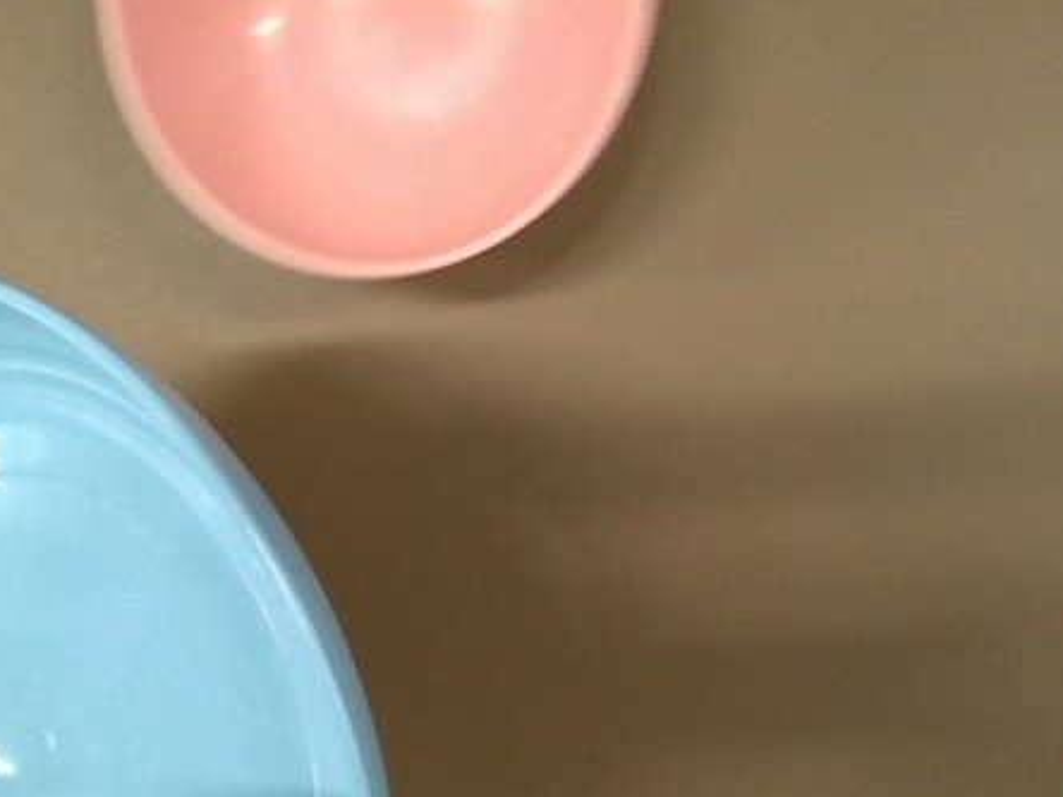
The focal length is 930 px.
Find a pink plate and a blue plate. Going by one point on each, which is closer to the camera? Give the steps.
Pink plate: pixel (360, 116), depth ≈ 26.6 cm
Blue plate: pixel (29, 707), depth ≈ 20.8 cm
Compare the depths: 20.8 < 26.6
Closer: blue plate
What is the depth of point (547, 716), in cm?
31.5
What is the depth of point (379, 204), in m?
0.26
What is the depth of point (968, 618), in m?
0.29
